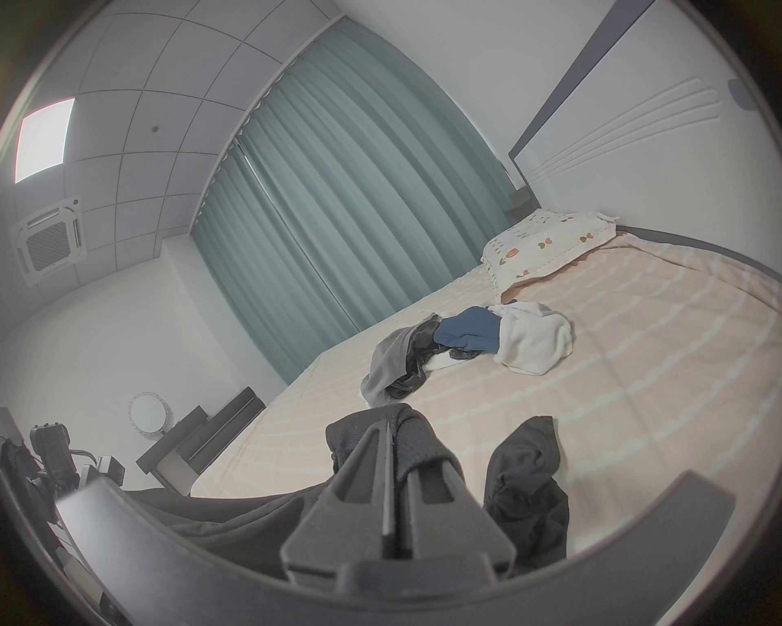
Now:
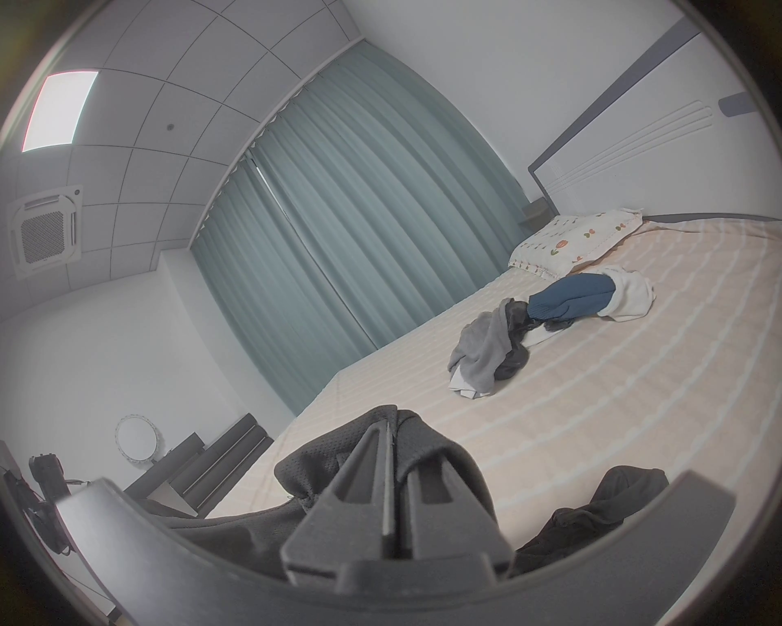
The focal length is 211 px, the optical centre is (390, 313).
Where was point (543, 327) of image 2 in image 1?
[448, 353]
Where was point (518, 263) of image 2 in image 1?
[486, 261]
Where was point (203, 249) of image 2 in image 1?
[202, 234]
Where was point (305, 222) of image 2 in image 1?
[290, 210]
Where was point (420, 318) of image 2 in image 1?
[398, 306]
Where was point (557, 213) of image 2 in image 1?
[539, 205]
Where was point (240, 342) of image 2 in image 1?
[240, 321]
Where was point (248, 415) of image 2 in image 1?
[247, 388]
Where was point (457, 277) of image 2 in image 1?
[435, 267]
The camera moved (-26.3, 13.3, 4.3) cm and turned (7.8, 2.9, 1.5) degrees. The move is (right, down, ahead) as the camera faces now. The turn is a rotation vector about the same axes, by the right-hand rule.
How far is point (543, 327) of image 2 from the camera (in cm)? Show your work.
Match in image 1: (448, 353)
Lens distortion: too large to triangulate
Depth by eye ≈ 46.2 cm
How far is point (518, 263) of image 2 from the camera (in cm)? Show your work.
Match in image 1: (486, 261)
Lens distortion: too large to triangulate
Depth by eye ≈ 103.5 cm
